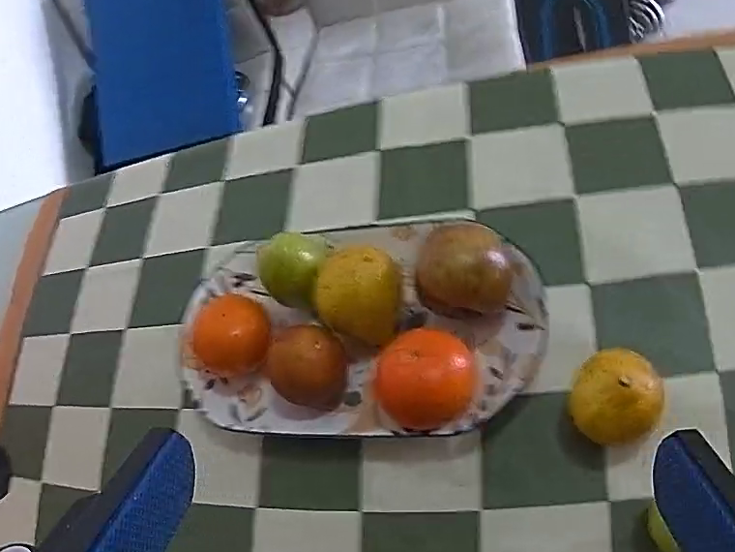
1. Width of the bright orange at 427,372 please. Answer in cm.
roughly 6.1 centimeters
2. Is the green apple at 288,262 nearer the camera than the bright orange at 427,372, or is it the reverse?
The bright orange.
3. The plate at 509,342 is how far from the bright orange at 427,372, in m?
The distance is about 0.071 meters.
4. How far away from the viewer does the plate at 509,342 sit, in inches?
About 15.2 inches from the camera.
